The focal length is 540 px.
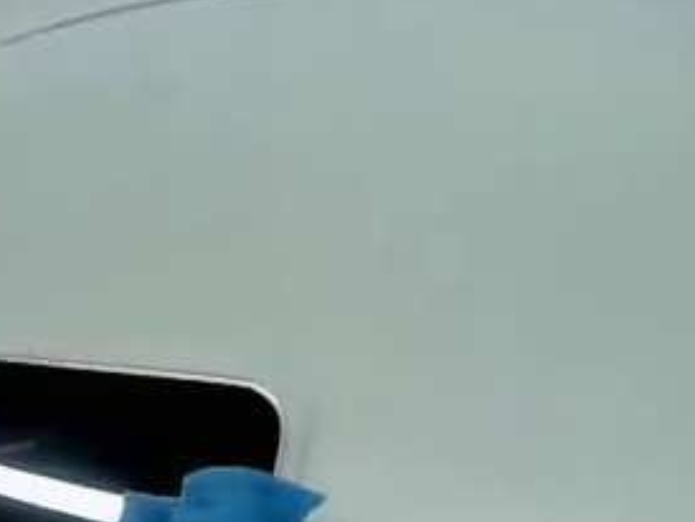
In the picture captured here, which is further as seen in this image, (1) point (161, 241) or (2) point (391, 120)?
(2) point (391, 120)

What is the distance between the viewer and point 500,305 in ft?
0.59

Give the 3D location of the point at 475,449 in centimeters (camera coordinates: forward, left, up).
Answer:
(14.8, -3.9, -5.2)

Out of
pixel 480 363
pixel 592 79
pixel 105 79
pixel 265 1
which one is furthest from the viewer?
pixel 265 1

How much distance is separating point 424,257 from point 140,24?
0.31 m

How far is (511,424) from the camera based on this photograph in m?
0.15

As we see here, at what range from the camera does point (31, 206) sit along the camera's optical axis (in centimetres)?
23.3

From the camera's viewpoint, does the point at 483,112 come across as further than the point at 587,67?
No

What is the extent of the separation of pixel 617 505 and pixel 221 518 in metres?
0.12

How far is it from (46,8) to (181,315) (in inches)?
18.56

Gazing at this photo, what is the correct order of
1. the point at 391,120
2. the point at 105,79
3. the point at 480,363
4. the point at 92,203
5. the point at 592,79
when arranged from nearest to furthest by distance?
the point at 480,363, the point at 92,203, the point at 391,120, the point at 592,79, the point at 105,79

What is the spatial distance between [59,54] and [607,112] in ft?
1.23

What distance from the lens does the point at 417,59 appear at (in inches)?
11.48

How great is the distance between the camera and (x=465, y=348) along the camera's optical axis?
0.17 metres

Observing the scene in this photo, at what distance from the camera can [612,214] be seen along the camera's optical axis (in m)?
0.21

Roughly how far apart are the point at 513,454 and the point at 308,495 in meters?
0.07

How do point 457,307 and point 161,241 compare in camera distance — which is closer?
point 457,307

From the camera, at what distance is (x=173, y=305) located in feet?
0.61

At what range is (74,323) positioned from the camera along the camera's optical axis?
182 millimetres

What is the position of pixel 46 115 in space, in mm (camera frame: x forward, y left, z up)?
(293, 178, 103)

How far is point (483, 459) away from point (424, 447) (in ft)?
0.06

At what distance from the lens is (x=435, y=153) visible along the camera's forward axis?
9.20 inches

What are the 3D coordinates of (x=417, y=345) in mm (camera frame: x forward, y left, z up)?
(171, -23, -26)
